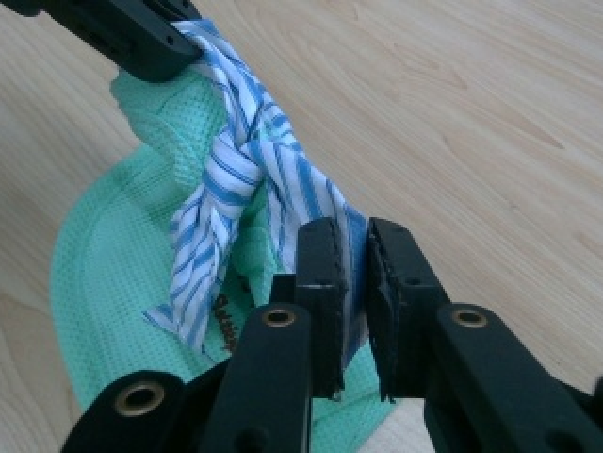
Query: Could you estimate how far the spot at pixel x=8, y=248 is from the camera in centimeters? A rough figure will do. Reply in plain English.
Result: About 20cm.
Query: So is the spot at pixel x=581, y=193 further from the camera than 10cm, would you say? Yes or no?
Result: Yes.
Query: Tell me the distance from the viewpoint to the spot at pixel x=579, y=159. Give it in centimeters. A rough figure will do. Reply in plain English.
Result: It's roughly 24cm from the lens.
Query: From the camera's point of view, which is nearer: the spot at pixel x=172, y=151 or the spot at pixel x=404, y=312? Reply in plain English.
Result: The spot at pixel x=404, y=312 is in front.
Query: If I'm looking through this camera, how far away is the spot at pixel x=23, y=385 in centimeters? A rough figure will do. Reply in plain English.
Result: About 17cm from the camera.
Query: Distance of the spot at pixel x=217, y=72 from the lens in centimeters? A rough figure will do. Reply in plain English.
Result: Its depth is about 13cm.
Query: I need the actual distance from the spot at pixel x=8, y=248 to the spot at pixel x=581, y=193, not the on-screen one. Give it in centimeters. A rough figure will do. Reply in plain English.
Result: 30cm
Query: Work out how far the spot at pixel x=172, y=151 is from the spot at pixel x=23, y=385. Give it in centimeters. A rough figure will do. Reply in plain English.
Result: They're about 11cm apart.
